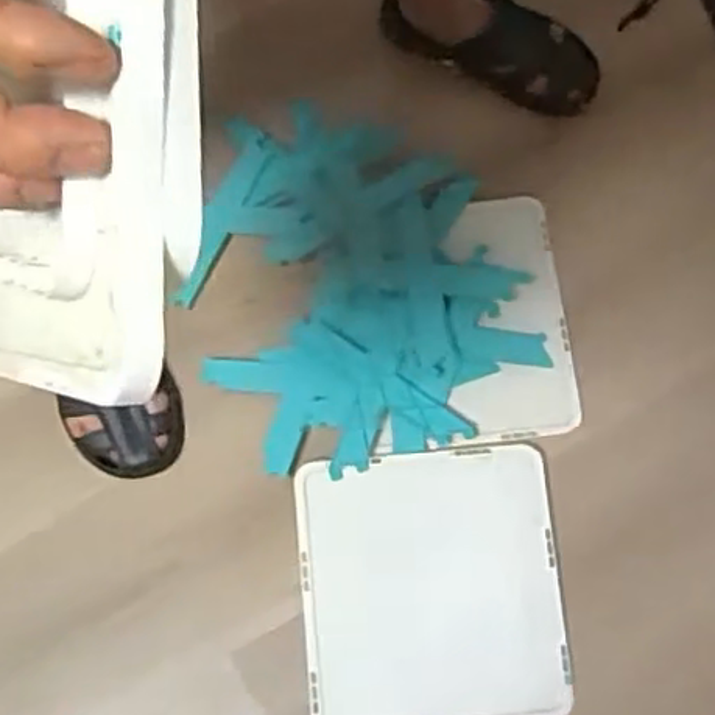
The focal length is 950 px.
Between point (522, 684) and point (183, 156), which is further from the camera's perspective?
point (522, 684)

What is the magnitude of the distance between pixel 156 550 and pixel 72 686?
14.3 centimetres

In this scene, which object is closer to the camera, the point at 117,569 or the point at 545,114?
the point at 117,569

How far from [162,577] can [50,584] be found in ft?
0.340

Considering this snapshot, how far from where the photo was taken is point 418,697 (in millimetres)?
829

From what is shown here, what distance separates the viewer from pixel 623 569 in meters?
0.908

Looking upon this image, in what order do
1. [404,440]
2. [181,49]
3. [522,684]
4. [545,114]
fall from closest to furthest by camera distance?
[181,49]
[522,684]
[404,440]
[545,114]

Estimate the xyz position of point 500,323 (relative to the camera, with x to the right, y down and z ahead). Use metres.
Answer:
(0.144, -0.034, 0.956)

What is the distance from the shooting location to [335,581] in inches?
34.14

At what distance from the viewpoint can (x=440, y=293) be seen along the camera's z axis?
954 mm

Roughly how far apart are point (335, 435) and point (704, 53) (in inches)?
23.18

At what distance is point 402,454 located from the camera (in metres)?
0.913

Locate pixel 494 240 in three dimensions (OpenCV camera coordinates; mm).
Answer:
(140, -118, 973)

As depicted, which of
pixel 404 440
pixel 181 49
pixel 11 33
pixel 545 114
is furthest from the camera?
pixel 545 114

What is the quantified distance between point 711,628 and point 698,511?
0.111 meters

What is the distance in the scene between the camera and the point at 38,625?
895 mm

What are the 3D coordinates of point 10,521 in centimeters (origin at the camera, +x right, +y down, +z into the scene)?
(-33.5, 15.9, 93.5)

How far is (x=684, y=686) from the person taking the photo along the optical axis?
87.0 cm

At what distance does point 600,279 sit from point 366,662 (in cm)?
44.5

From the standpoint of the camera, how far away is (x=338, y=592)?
864mm

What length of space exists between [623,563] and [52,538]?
1.821 feet

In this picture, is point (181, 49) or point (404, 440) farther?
point (404, 440)

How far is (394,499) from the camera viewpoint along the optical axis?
2.946 feet
